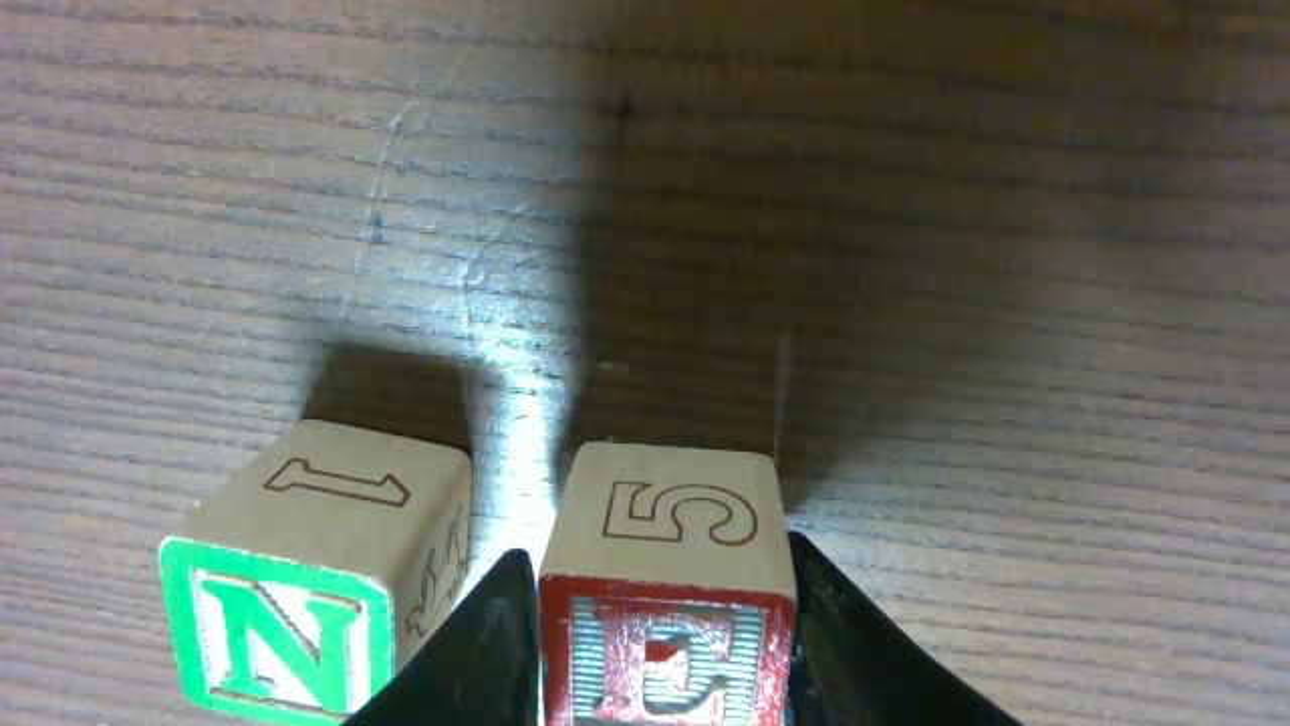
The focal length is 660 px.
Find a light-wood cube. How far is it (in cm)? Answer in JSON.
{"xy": [666, 583], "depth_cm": 7.6}
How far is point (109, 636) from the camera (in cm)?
13.0
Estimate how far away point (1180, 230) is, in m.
0.083
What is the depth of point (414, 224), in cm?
9.2
